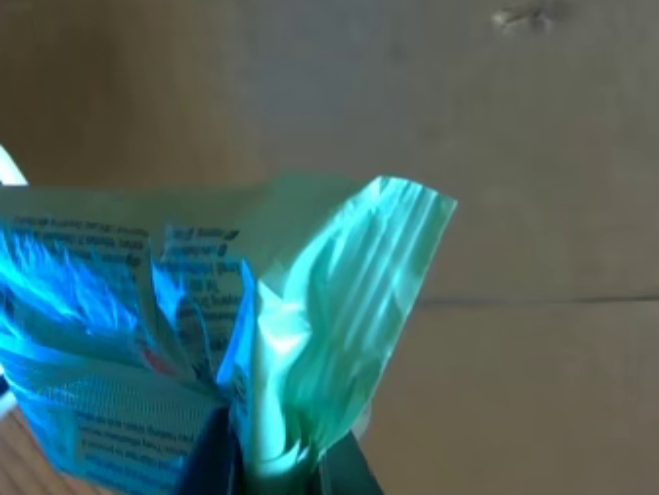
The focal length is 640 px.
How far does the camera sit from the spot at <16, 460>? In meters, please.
0.267 m
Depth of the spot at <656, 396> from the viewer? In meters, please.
0.229 m
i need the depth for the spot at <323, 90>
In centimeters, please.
20.2 cm
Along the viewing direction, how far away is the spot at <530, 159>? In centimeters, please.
19.4 cm
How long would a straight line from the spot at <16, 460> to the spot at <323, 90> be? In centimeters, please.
20.5 cm
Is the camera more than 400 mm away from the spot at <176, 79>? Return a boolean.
False
